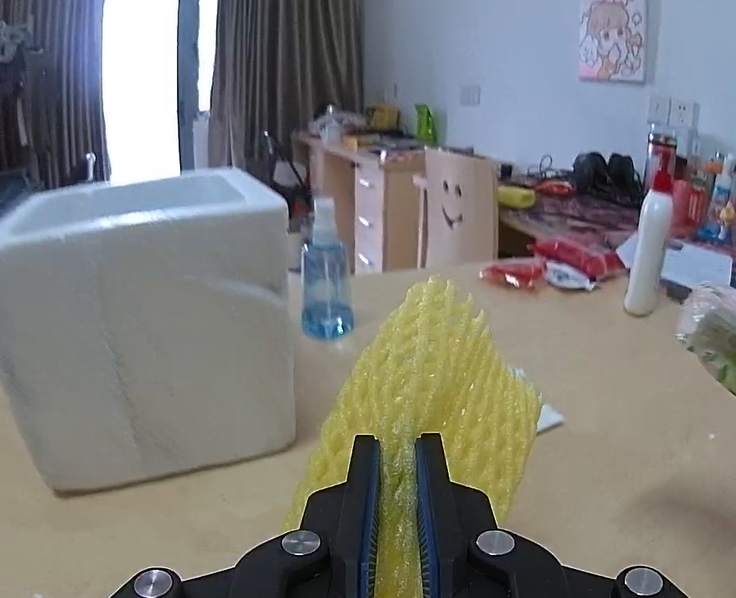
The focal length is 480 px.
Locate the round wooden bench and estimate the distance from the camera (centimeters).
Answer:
(665,430), 31.0 centimeters

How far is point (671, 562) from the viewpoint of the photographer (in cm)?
19.8

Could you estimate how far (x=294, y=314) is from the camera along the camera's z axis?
49.4cm

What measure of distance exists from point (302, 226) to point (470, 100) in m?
1.201

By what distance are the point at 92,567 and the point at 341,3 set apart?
380.2 cm

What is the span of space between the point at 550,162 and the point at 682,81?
0.650m

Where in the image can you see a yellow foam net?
[423, 375]

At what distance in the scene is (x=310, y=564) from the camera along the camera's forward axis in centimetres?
7.1

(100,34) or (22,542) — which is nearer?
(22,542)

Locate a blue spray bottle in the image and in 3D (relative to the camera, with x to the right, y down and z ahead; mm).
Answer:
(326, 281), at (-37, -16, 433)

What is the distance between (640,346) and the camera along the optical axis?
1.426 ft

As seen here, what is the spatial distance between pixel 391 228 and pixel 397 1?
1.854 meters

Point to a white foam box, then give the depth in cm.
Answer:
(132, 320), 22.6 cm

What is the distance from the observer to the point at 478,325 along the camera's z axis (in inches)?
6.27

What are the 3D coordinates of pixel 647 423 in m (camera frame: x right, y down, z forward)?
(0.216, 0.095, 0.320)

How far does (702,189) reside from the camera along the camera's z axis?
931mm

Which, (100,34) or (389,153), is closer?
(389,153)

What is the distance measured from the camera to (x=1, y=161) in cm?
272.3

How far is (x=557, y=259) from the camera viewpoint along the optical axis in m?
0.647

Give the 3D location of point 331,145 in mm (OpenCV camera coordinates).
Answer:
(-194, -799, 2418)

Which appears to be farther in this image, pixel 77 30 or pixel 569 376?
pixel 77 30
